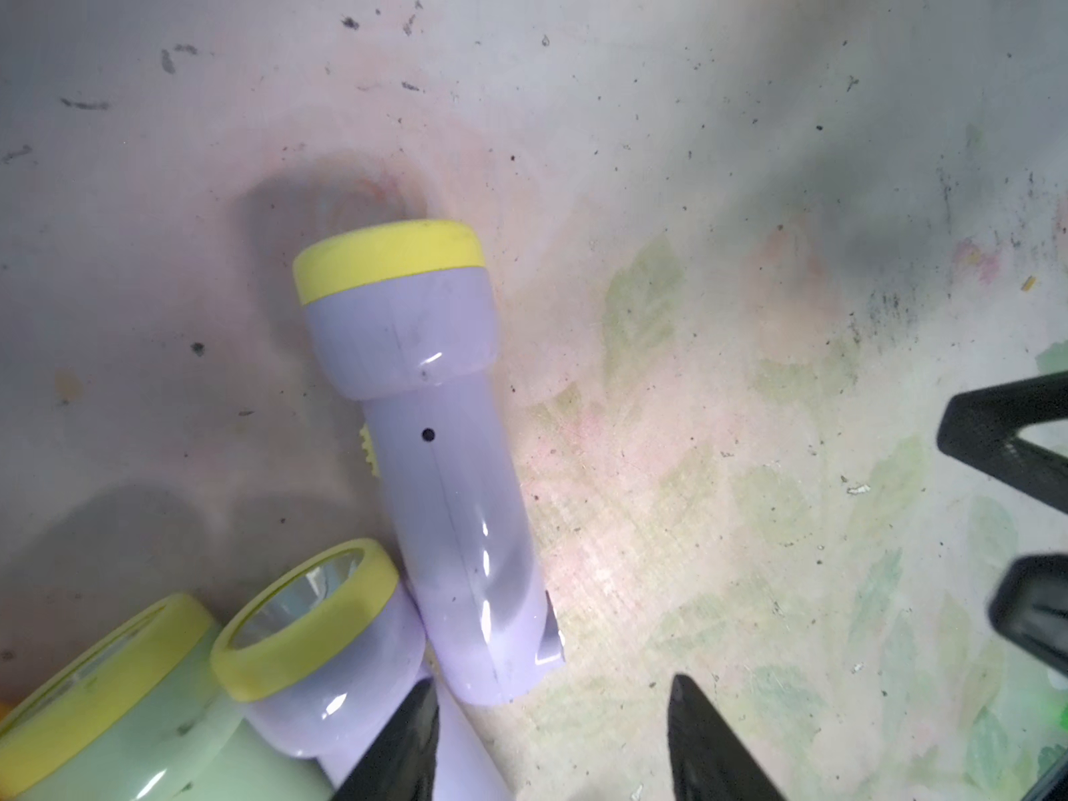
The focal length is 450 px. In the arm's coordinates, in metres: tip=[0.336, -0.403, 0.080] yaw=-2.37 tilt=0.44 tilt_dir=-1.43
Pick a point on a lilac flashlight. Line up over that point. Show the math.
Lilac flashlight: at (440, 471)
Where the gripper would land: (524, 610)
Gap right in the picture ≈ -0.021 m
Gap up in the picture ≈ 0.039 m
Picture right, in the arm's axes = (cos(yaw), sin(yaw)) = (cos(-2.37), sin(-2.37)) = (-0.717, -0.697)
Picture up, in the arm's axes = (-sin(yaw), cos(yaw)) = (0.697, -0.717)
Move = gap right × picture right + gap up × picture up = -0.021 × (-0.717, -0.697) + 0.039 × (0.697, -0.717) = (0.042, -0.013) m
Target = tip + move = (0.336, -0.403) + (0.042, -0.013) = (0.378, -0.416) m
Distance to move = √(0.042² + (-0.013)²) = 0.044 m
Lined up before moving (within 0.02 m)? 0.044 ≥ 0.02, so no
